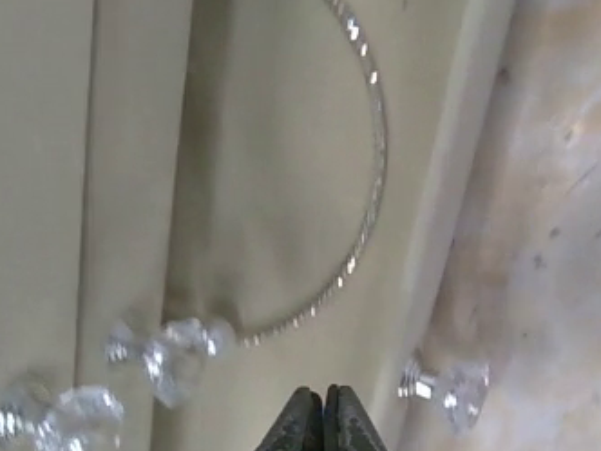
Tell me if the spot at (529, 187) is beyond 40 centimetres from the camera.
A: No
B: Yes
A
How far does the camera sit from the spot at (515, 363)?
A: 40 centimetres
B: 19 centimetres
B
what is distance of the spot at (210, 140) to the camera
A: 22 centimetres
B: 15 centimetres
C: 11 centimetres
D: 31 centimetres
A
Checking: how far is the spot at (227, 15) from my camera right now?
A: 60 centimetres
B: 35 centimetres
C: 21 centimetres
C
distance from camera to the spot at (125, 332)?
A: 19 centimetres
B: 13 centimetres
A
Less than 50 centimetres from the camera: is that where the spot at (200, 20) is?
A: No
B: Yes
B
How far from the camera would you say the spot at (324, 149) is?
A: 20 centimetres
B: 12 centimetres
C: 33 centimetres
A
